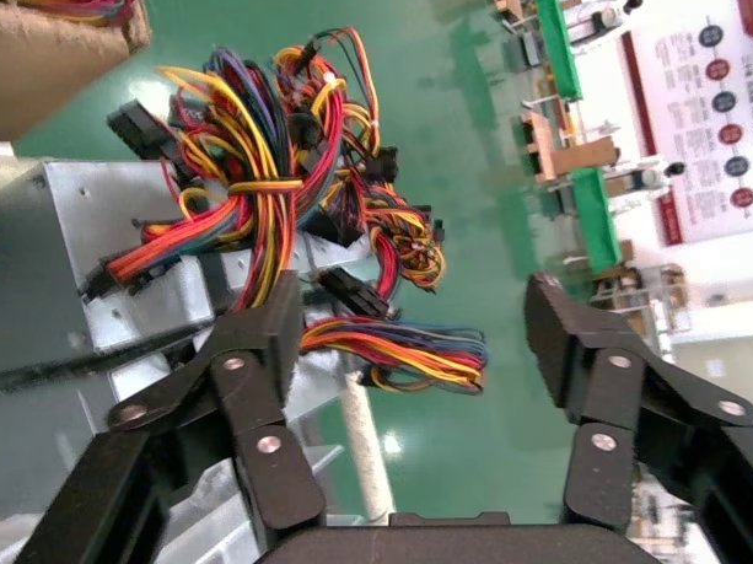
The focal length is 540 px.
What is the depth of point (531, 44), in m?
4.019
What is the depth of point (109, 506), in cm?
7.8
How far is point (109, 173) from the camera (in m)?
0.237
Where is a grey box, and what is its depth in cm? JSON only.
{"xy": [16, 253], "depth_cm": 24.2}
